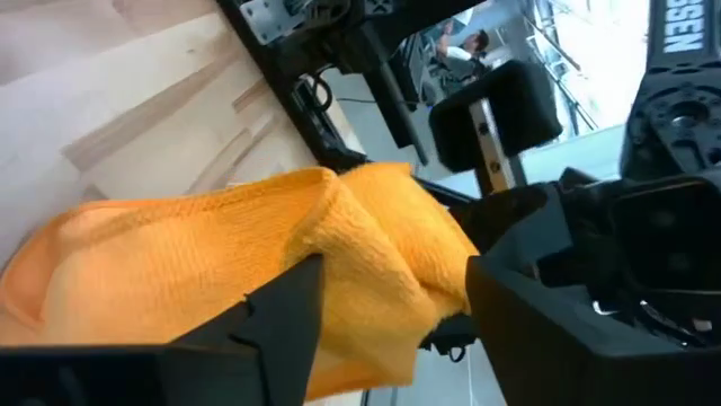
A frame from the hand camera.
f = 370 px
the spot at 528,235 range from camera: 6 in.
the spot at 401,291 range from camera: 5 in.
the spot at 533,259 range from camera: 6 in.
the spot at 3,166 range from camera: 8 in.
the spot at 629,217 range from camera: 6 in.
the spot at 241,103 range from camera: 16 in.
